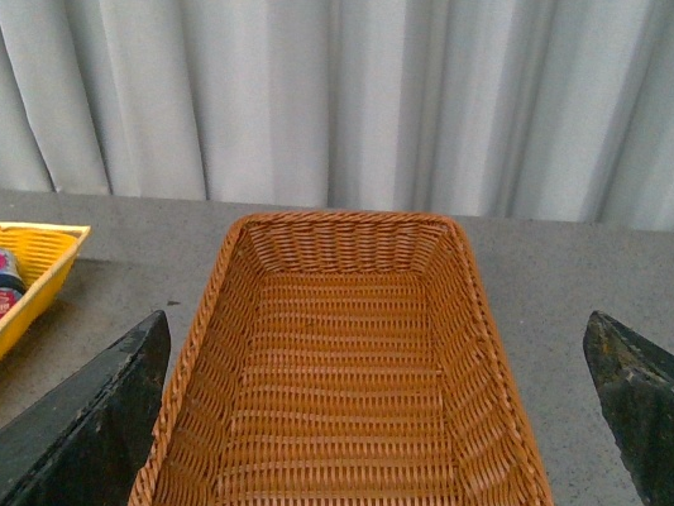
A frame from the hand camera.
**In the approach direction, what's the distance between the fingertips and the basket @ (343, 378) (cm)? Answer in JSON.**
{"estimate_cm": 22.6}

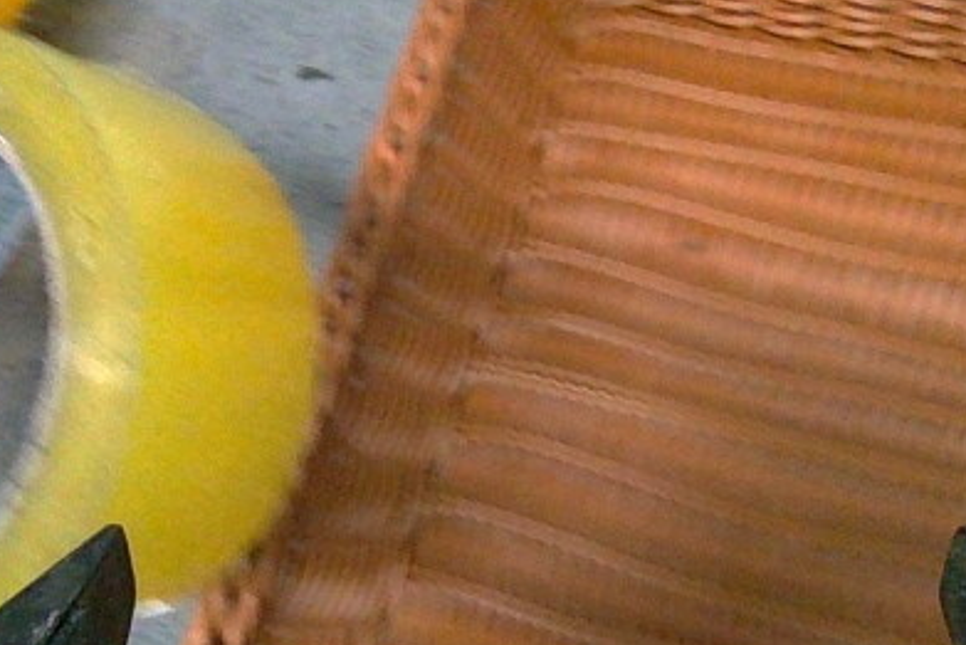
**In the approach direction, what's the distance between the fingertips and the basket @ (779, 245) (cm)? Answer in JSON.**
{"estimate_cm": 20.6}

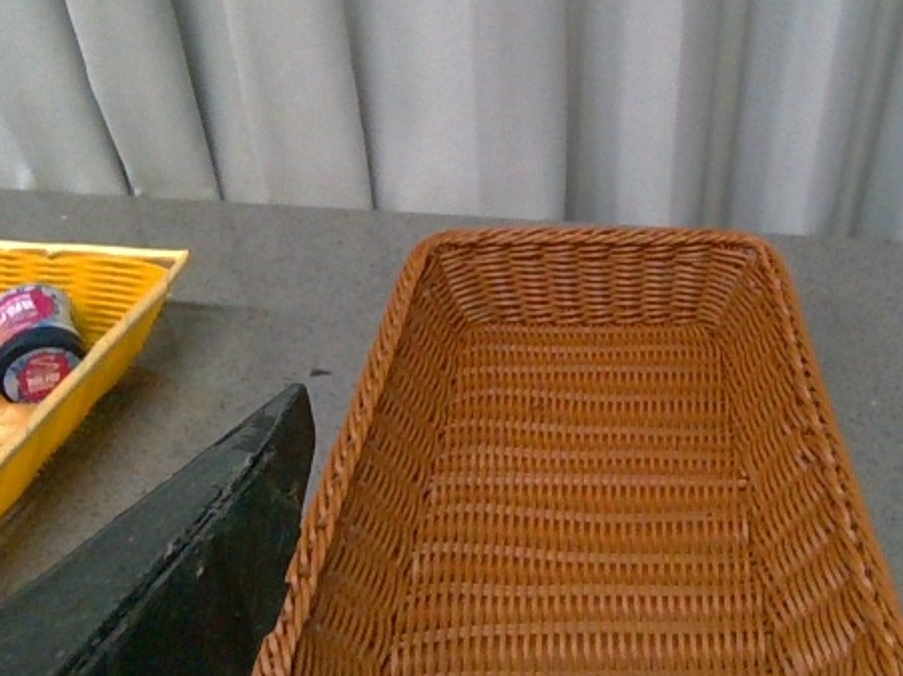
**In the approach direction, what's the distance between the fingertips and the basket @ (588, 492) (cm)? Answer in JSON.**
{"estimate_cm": 22.5}

